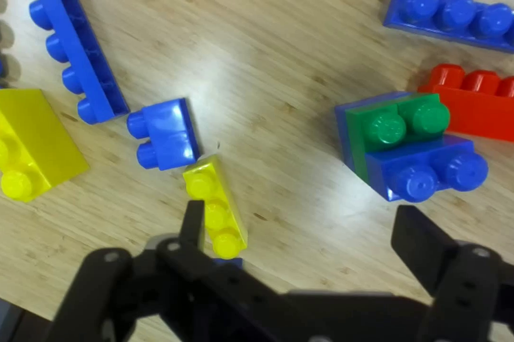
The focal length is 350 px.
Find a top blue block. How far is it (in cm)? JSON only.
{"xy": [424, 163], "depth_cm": 24.4}
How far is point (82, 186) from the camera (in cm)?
38.8
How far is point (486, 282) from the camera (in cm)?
9.4
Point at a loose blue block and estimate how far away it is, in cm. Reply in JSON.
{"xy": [168, 132], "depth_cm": 33.5}
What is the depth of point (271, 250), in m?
0.400
